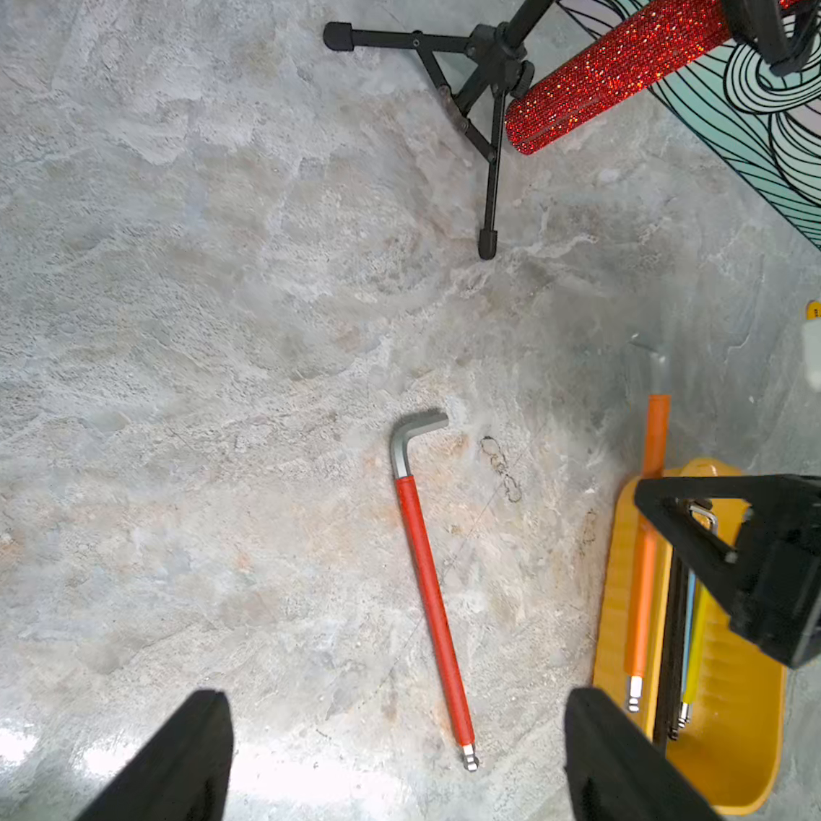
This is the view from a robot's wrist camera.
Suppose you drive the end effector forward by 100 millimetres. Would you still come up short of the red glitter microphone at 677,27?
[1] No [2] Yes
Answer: [2] Yes
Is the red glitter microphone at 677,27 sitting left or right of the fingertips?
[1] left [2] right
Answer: [2] right
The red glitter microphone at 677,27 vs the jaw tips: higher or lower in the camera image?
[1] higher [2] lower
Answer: [1] higher
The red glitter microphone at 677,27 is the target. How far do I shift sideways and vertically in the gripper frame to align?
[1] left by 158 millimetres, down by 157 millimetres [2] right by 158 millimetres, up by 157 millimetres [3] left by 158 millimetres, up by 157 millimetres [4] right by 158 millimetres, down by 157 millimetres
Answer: [2] right by 158 millimetres, up by 157 millimetres
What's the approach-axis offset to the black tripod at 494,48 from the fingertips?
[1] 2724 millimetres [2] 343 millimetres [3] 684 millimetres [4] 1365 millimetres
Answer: [2] 343 millimetres
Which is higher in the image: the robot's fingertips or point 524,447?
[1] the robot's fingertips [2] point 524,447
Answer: [2] point 524,447
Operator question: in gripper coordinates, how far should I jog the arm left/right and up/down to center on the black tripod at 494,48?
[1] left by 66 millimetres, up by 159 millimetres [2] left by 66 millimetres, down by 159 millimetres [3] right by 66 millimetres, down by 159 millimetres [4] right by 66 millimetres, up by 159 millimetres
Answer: [4] right by 66 millimetres, up by 159 millimetres
